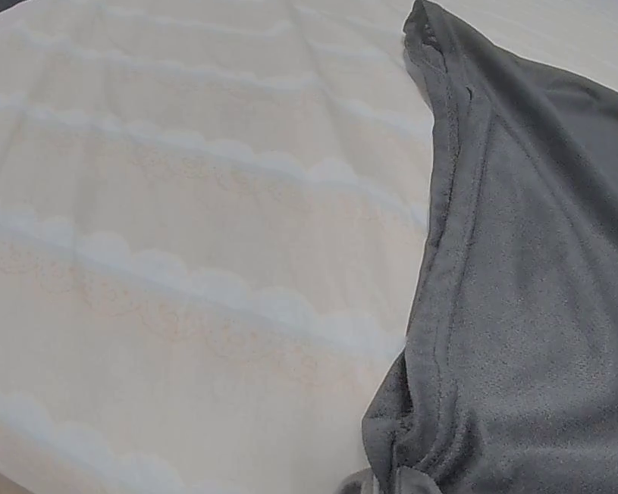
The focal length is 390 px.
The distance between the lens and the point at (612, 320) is 15.2 cm.
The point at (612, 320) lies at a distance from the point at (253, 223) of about 17.8 cm.
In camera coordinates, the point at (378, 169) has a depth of 20.9 cm.
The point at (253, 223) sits 18.2 cm from the camera.
